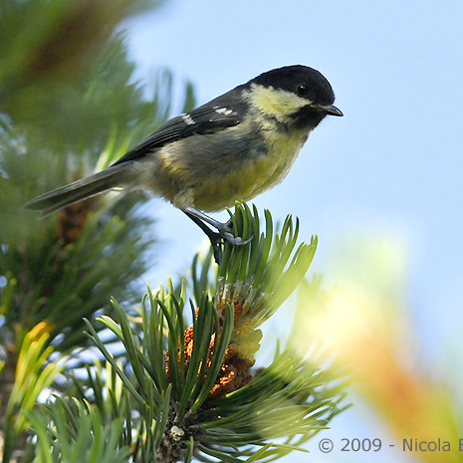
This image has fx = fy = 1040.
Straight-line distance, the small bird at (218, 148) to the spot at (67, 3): 111 mm.
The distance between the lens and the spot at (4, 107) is 219 mm.
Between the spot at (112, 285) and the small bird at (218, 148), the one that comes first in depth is the spot at (112, 285).
